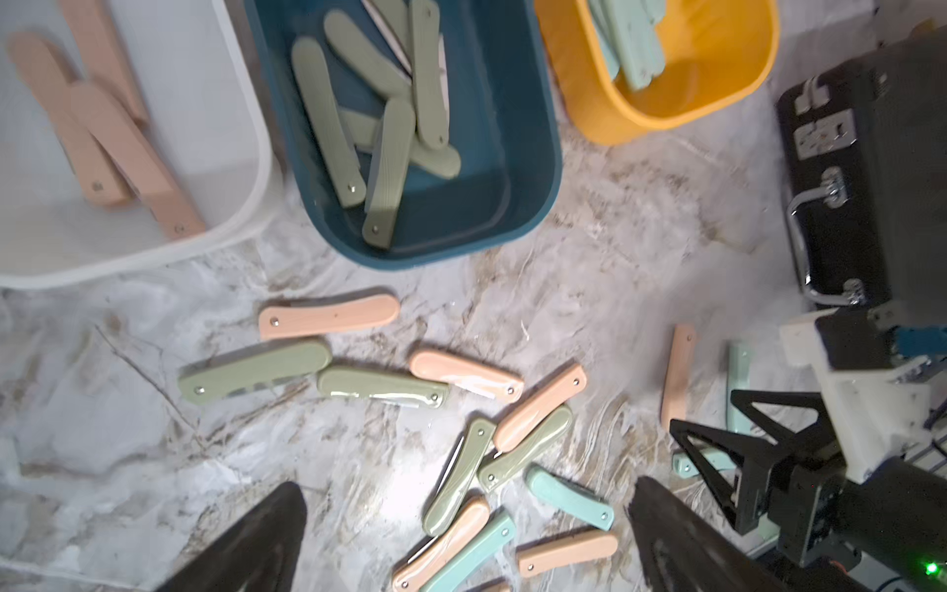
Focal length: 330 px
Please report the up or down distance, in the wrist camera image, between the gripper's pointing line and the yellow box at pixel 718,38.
Up 15.1 cm
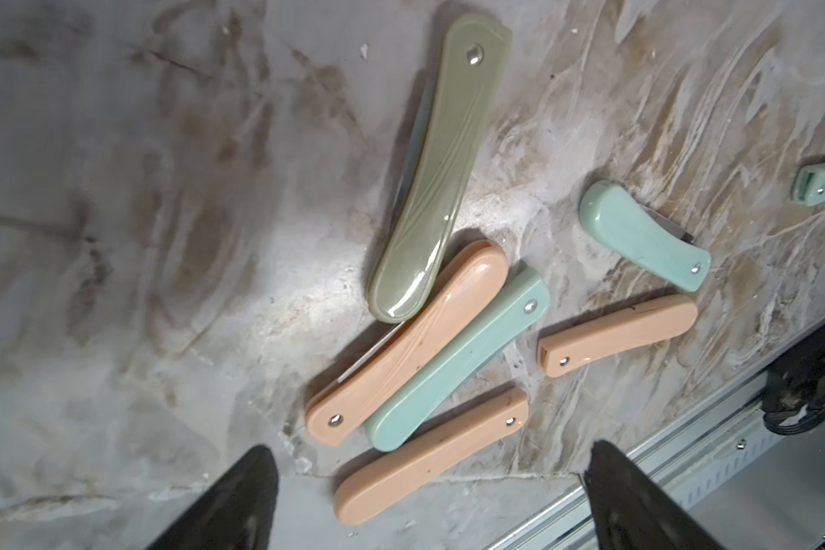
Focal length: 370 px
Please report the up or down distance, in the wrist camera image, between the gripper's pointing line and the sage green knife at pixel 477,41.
Up 9.0 cm
